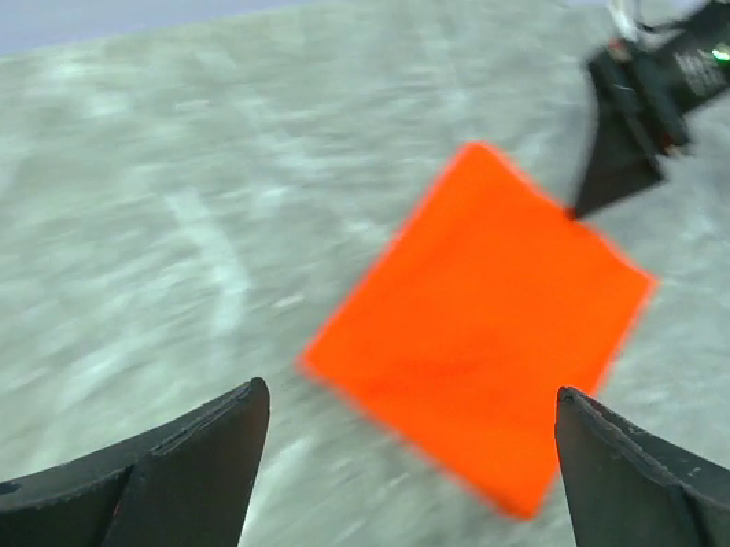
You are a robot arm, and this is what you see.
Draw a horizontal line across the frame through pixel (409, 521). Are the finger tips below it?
No.
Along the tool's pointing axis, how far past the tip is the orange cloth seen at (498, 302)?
8.9 inches.
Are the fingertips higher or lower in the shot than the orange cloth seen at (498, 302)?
Lower.
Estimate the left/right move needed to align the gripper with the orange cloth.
Right by 2.3 inches.
